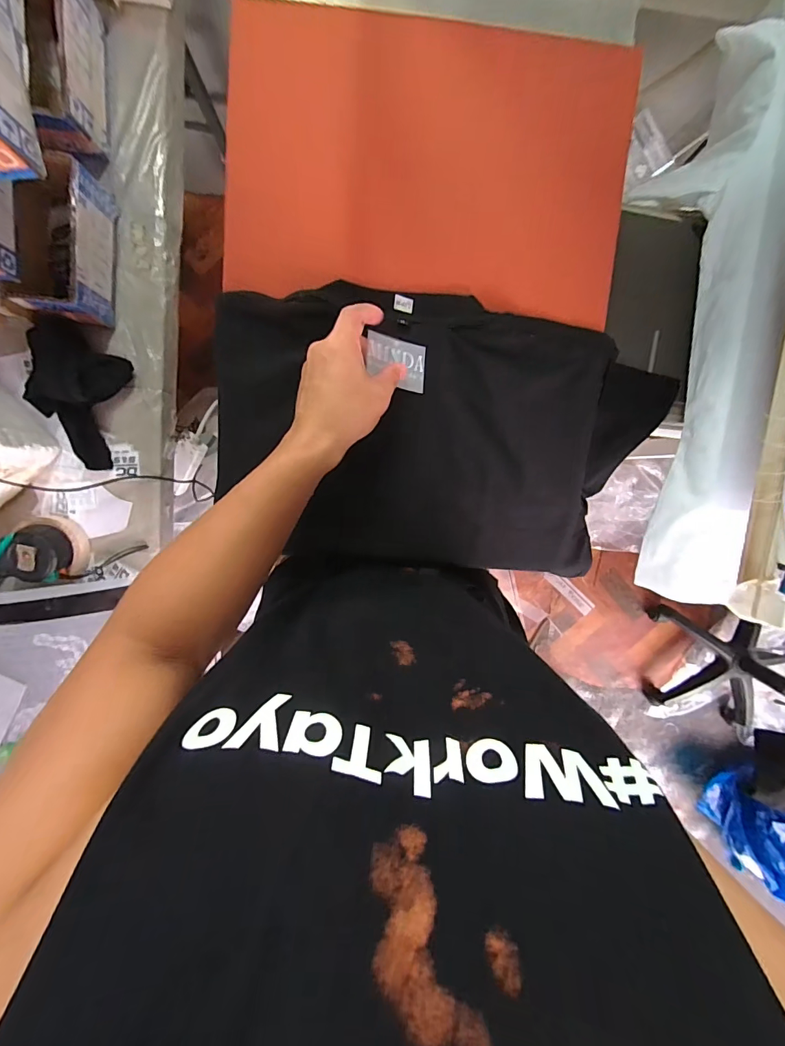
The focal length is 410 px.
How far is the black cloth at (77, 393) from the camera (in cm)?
52.2
